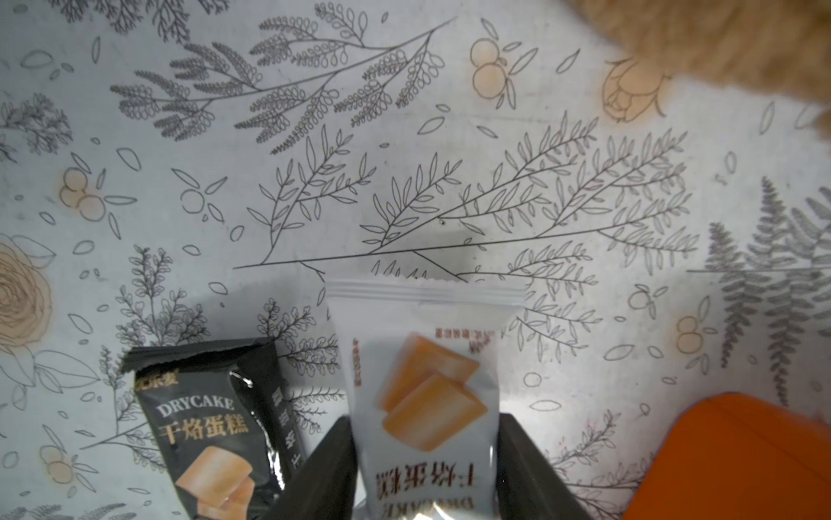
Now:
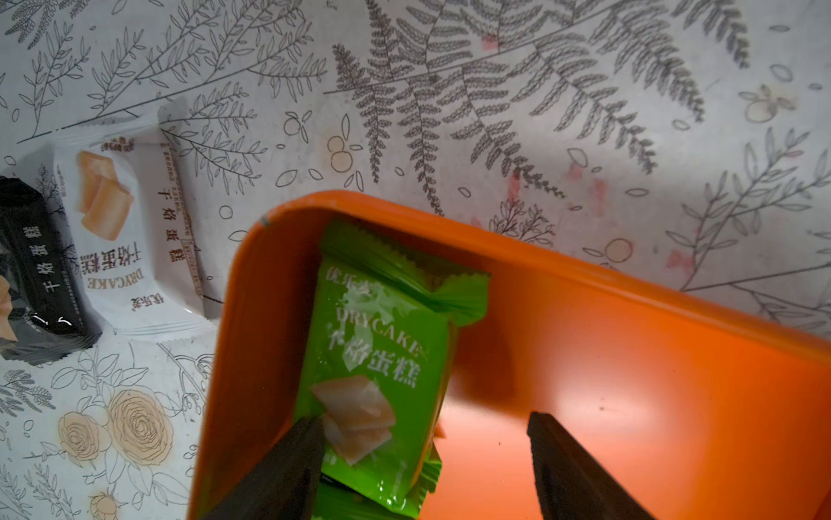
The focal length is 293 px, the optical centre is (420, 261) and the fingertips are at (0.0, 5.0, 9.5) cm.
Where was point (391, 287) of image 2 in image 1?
out of view
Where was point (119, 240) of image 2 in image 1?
[437, 453]
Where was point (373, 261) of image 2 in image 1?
out of view
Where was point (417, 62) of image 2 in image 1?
[803, 256]
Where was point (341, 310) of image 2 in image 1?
out of view
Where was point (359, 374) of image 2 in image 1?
out of view
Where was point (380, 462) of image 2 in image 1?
out of view
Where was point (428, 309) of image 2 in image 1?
out of view
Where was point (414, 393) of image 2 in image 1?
out of view
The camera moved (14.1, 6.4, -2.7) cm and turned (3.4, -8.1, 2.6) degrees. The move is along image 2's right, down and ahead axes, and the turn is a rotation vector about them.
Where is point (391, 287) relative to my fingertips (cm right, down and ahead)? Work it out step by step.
In image 1: out of view, so can't triangulate
Depth ≈ 8.2 cm
Right of the camera = (x - centre x) · depth / focal length = (391 - 420) · 8.2 / 293 = -0.8 cm
Down from the camera = (y - centre y) · depth / focal length = (287 - 261) · 8.2 / 293 = 0.7 cm
From the fingertips = (right, down, depth) - fingertips = (-0.8, 0.7, 8.2) - (0.0, 5.0, 9.5) = (-0.8, -4.3, -1.3) cm
Between the fingers? no
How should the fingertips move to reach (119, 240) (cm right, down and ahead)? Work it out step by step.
In image 1: (437, 453)
Lens distortion: small
With the camera's turn undone = (437, 453) rotated by (-3.4, 8.1, -2.6) degrees = (491, 481)
Shift in x = 491 - 119 = 372 px
Pixels from centre = 491 - 420 = 71 px
Depth = (focal length · move right - pixels from centre · move ahead) / shift = (293 · 14.1 - 71 · (-2.7)) / 372 = (4131.3 - (-191.7)) / 372 = 4323 / 372 = 11.6 cm
Right of the camera = (x - centre x) · depth / focal length = (119 - 420) · 11.6 / 293 = -11.9 cm
Down from the camera = (y - centre y) · depth / focal length = (240 - 261) · 11.6 / 293 = -0.8 cm
From the fingertips = (right, down, depth) - fingertips = (-11.9, -0.8, 11.6) - (0.0, 5.0, 9.5) = (-11.9, -5.8, 2.1) cm
Between the fingers? no
